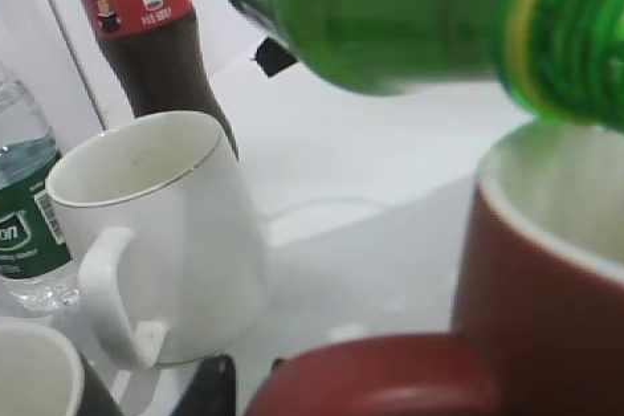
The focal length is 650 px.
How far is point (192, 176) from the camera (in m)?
0.257
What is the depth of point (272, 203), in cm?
38.0
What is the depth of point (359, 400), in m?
0.073
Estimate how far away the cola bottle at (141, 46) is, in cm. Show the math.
Actual size ~ 5.5 cm
Opposite edges: (106, 58), (198, 28)
Apparent size = sqrt((198 - 106)**2 + (58 - 28)**2) = 97 px
Distance from the camera = focal length * actual size / apparent size = 650 * 5.5 / 97 = 36.9 cm
